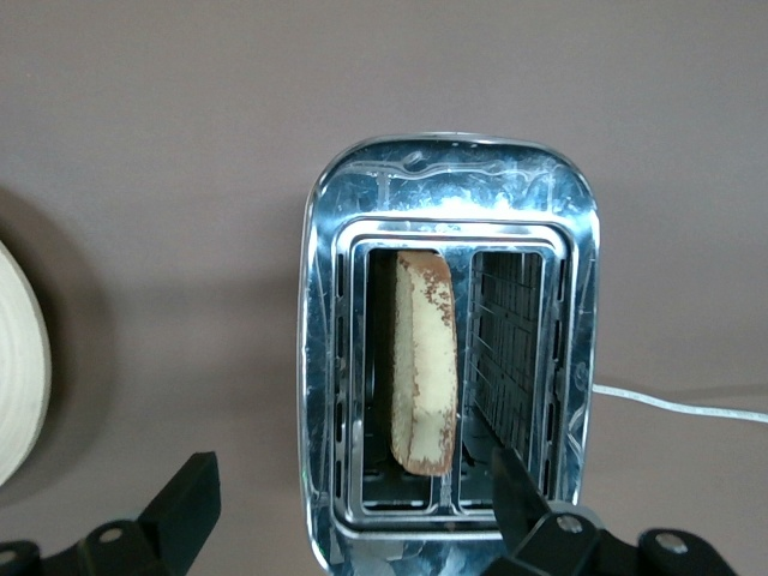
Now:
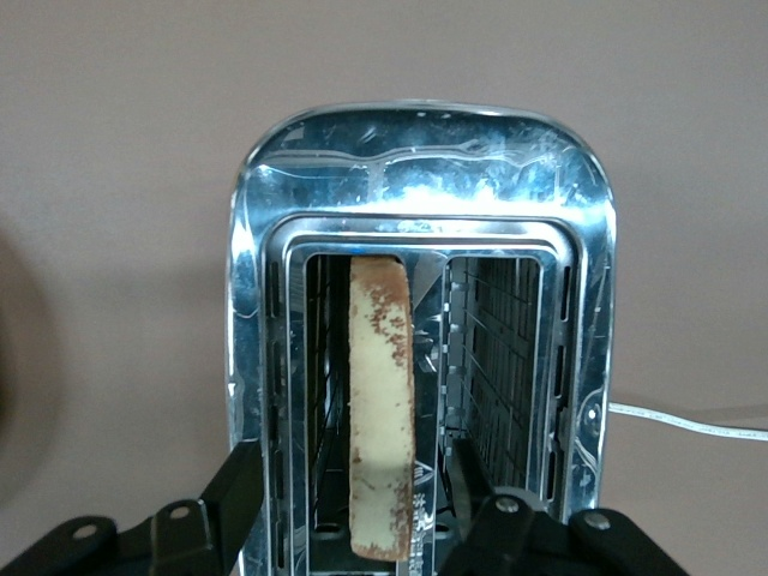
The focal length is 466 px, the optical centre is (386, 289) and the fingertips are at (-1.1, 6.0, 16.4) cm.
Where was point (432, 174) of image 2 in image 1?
[463, 189]
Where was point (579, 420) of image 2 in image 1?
[571, 377]
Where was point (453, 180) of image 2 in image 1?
[478, 193]
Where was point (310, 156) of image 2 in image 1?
[372, 174]
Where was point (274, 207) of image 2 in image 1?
[344, 212]
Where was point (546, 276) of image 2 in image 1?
[547, 266]
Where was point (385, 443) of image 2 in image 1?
[437, 380]
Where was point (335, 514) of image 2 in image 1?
[374, 464]
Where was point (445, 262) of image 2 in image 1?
[472, 255]
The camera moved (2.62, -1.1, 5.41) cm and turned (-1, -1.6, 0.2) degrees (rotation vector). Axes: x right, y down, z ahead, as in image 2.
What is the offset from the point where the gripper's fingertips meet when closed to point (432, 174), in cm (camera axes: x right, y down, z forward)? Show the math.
In image 1: (463, 189)
Lens distortion: small
Without the rotation = (463, 189) rotated by (1, 1.6, -0.2) degrees = (476, 180)
Shift in x = 476 - 432 = 44 px
Pixels from centre = 476 - 386 = 90 px
Depth = (focal length × move right - pixels from centre × move ahead) / shift = (466 × 2.62 - 90 × 5.41) / 44 = (1220.92 - 486.9) / 44 = 734.02 / 44 = 16.7 cm
Right of the camera = (x - centre x) × depth / focal length = (432 - 386) × 16.7 / 466 = 1.6 cm
Down from the camera = (y - centre y) × depth / focal length = (174 - 289) × 16.7 / 466 = -4.1 cm
Offset = (right, down, depth) - fingertips = (1.6, -4.1, 16.7) - (-1.1, 6.0, 16.4) = (2.7, -10.1, 0.3) cm
Between the fingers? no
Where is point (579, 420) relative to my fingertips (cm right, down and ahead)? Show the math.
In image 1: (571, 377)
Lens distortion: small
Without the rotation = (571, 377) rotated by (1, 1.6, -0.2) degrees = (586, 369)
Shift in y = 369 - 420 = -51 px
Pixels from centre = 369 - 289 = 80 px
Depth = (focal length × move down - pixels from centre × move ahead) / shift = (466 × (-1.1) - 80 × 5.41) / (-51) = (-512.6 - 432.8) / (-51) = -945.4 / (-51) = 18.5 cm
Right of the camera = (x - centre x) × depth / focal length = (579 - 386) × 18.5 / 466 = 7.7 cm
Down from the camera = (y - centre y) × depth / focal length = (420 - 289) × 18.5 / 466 = 5.2 cm
Offset = (right, down, depth) - fingertips = (7.7, 5.2, 18.5) - (-1.1, 6.0, 16.4) = (8.8, -0.8, 2.1) cm
Between the fingers? no
